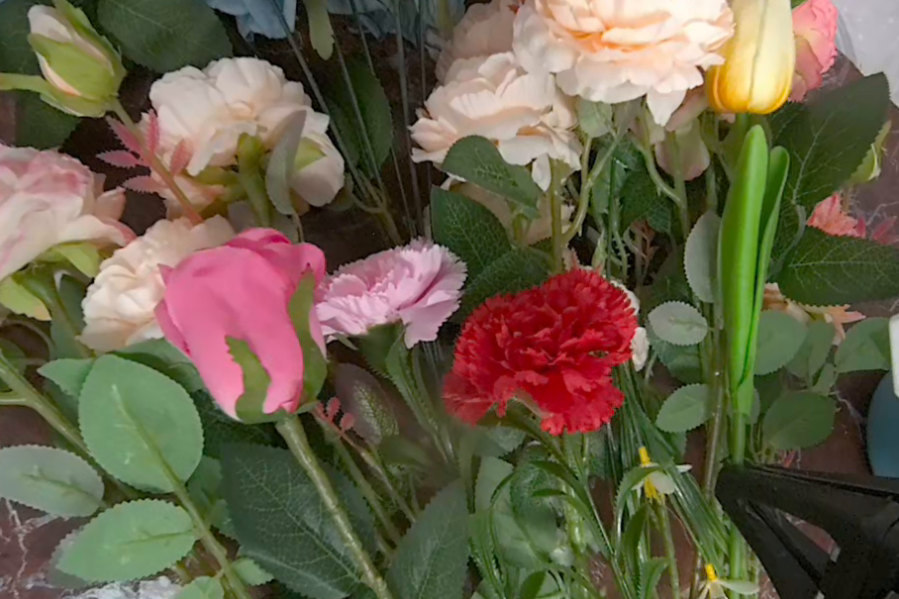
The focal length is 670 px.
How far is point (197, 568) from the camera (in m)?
0.253
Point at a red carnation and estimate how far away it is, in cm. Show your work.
Position in the image: (547, 340)
Edge pixels: (458, 337), (629, 358)
Span in pixels = √((629 − 458)² + (358 − 337)²) = 172 px
True span ≈ 6.1 cm
Depth = focal length × true span ÷ span in pixels = 670 × 6.1 ÷ 172 = 23.8 cm
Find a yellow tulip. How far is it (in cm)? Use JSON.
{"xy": [750, 84], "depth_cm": 25.1}
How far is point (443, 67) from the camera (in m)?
0.333
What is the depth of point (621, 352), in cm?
23.2
